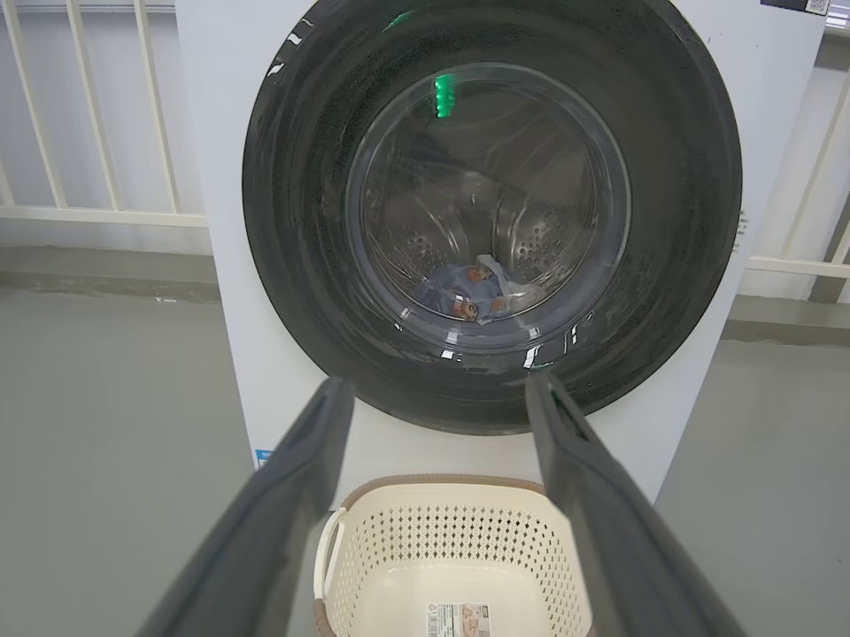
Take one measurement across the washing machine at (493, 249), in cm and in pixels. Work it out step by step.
True size ~ 57.1 cm
Edges: (213, 249), (749, 249)
Apparent size = 749 - 213 = 536 px
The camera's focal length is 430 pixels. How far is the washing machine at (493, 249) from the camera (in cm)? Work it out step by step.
Distance from the camera = focal length * true size / apparent size = 430 * 57.1 / 536 = 45.8 cm
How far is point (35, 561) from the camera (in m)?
0.541
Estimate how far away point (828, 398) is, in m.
1.025
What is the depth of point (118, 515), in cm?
61.6
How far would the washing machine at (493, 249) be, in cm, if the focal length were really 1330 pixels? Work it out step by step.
Distance from the camera = focal length * true size / apparent size = 1330 * 57.1 / 536 = 141.7 cm
